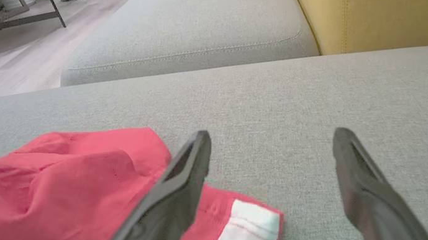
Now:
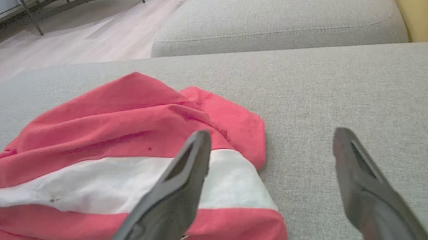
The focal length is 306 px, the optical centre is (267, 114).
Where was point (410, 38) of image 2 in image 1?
[319, 51]
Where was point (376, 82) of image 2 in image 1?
[270, 98]
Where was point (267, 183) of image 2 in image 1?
hidden
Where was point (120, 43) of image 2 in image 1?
[38, 72]
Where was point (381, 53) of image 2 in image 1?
[280, 69]
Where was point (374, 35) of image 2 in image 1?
[284, 50]
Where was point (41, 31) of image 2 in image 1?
out of view
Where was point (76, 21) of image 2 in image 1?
out of view
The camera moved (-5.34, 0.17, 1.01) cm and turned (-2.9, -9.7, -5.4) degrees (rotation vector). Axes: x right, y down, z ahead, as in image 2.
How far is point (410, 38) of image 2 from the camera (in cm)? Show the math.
Same point in image 1: (319, 51)
Lens distortion: small
With the camera's turn undone = (319, 51) rotated by (2.9, 9.7, 5.4) degrees = (382, 39)
Shift in x = 382 - 410 = -28 px
Pixels from centre = 382 - 267 = 115 px
Depth = (focal length * move right - pixels from centre * move ahead) / shift = (306 * (-5.34) - 115 * 1.01) / (-28) = (-1634.04 - 116.15) / (-28) = -1750.19 / (-28) = 62.5 cm
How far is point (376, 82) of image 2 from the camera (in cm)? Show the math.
Same point in image 1: (270, 98)
Lens distortion: small
With the camera's turn undone = (270, 98) rotated by (2.9, 9.7, 5.4) degrees = (325, 85)
Shift in x = 325 - 376 = -51 px
Pixels from centre = 325 - 267 = 58 px
Depth = (focal length * move right - pixels from centre * move ahead) / shift = (306 * (-5.34) - 58 * 1.01) / (-51) = (-1634.04 - 58.58) / (-51) = -1692.62 / (-51) = 33.2 cm
